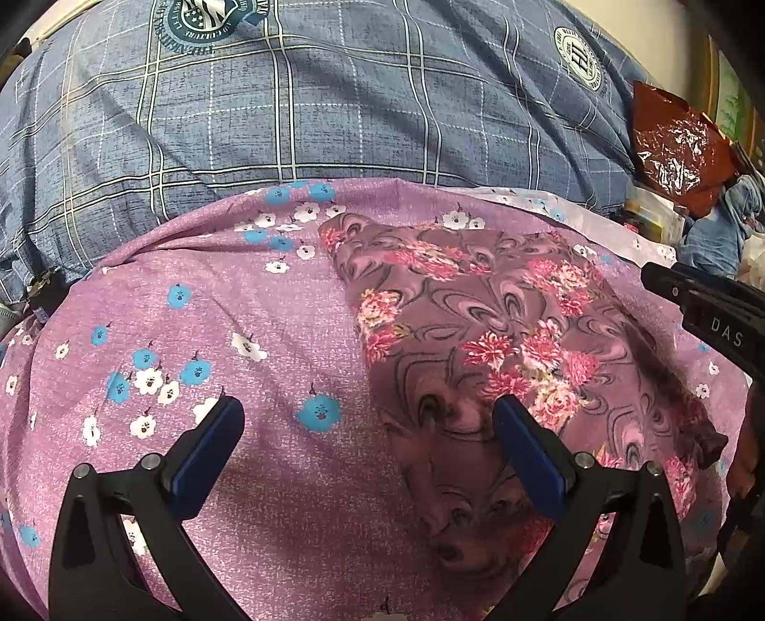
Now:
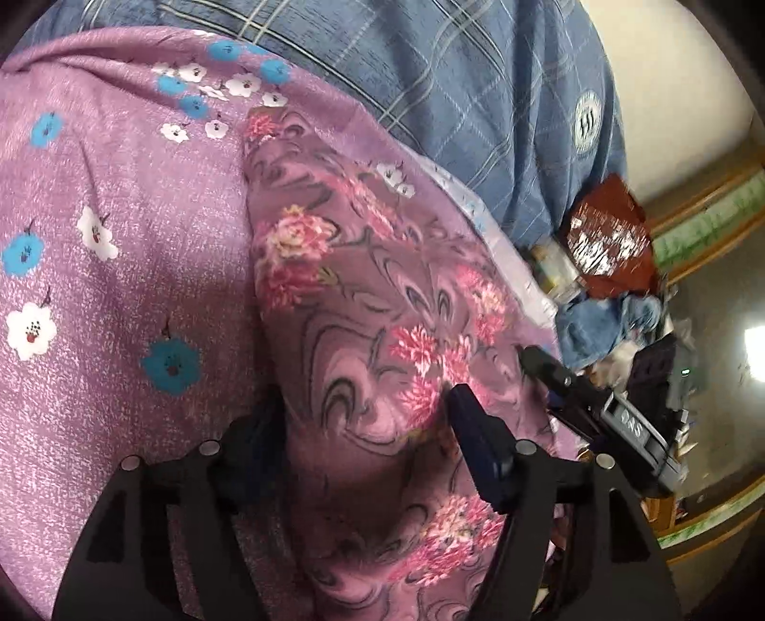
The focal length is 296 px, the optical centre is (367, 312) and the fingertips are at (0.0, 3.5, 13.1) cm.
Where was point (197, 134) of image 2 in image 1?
[294, 261]
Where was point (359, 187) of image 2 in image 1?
[419, 248]
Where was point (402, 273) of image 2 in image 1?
[463, 299]
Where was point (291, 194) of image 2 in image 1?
[364, 282]
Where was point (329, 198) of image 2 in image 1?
[389, 273]
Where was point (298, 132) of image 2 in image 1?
[357, 229]
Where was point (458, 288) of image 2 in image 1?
[526, 284]
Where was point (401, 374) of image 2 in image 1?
[477, 377]
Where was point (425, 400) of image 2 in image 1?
[505, 388]
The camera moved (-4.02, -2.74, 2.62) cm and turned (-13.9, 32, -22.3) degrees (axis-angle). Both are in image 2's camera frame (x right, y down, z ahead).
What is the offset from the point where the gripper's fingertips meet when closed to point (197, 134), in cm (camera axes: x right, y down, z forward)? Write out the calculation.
Same point in image 1: (294, 261)
Lens distortion: too large to triangulate
Depth ≈ 13.9 cm
Right of the camera ≈ -10.8 cm
Down from the camera ≈ -11.4 cm
Offset = (right, down, depth) - fingertips = (-10.8, -11.4, 13.9) - (0.0, 3.5, 13.1) = (-10.8, -14.9, 0.8) cm
Would the fingertips close on that exact spot? no
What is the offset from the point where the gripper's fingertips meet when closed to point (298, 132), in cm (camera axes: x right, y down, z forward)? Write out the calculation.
Same point in image 1: (357, 229)
Lens distortion: too large to triangulate
Depth ≈ 14.1 cm
Right of the camera ≈ -3.9 cm
Down from the camera ≈ -10.2 cm
Offset = (right, down, depth) - fingertips = (-3.9, -10.2, 14.1) - (0.0, 3.5, 13.1) = (-3.9, -13.7, 1.0) cm
Would the fingertips close on that exact spot? no
